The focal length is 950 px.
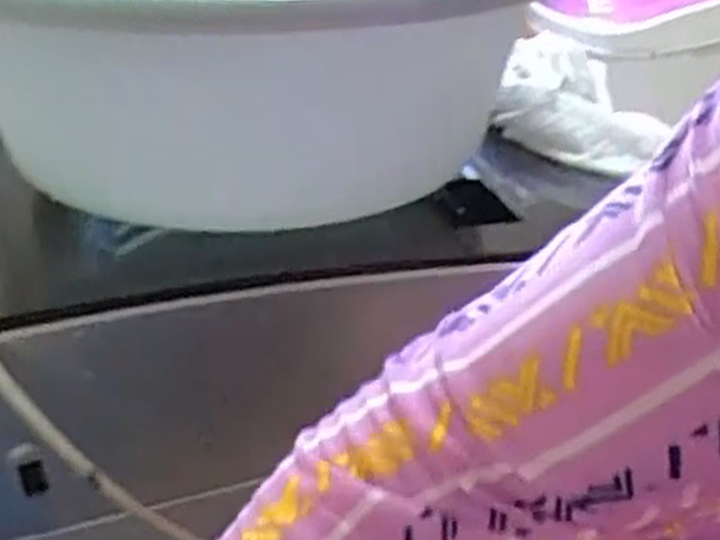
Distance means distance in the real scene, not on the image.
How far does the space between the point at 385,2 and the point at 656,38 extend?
57.93 inches

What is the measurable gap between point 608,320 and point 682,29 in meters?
1.686

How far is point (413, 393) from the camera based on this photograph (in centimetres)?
26.1

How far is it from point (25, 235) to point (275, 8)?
199 mm

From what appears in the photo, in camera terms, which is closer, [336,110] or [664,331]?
[664,331]

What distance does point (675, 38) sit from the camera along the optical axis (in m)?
1.763

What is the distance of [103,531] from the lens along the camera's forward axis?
48.6 centimetres

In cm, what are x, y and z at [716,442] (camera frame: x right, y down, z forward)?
(8.0, 3.9, 21.7)

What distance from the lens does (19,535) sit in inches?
18.94

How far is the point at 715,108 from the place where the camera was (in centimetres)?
21.8

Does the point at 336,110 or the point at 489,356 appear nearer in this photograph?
the point at 489,356

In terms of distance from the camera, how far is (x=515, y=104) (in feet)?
2.189

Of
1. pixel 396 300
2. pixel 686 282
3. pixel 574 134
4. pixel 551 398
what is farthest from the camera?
pixel 574 134

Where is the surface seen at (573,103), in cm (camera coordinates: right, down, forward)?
(14.2, -11.1, 63.7)

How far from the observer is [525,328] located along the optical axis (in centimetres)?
23.7

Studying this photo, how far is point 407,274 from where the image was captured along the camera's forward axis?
480mm

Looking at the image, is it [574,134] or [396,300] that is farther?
[574,134]

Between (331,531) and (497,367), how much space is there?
0.208ft

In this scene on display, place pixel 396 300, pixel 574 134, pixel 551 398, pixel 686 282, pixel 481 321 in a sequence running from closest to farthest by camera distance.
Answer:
pixel 686 282 → pixel 551 398 → pixel 481 321 → pixel 396 300 → pixel 574 134

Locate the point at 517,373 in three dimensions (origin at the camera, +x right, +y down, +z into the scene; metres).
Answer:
(0.039, 0.026, 0.236)

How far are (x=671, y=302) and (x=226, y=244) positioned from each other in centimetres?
32.8

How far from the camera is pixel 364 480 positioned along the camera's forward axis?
256 mm
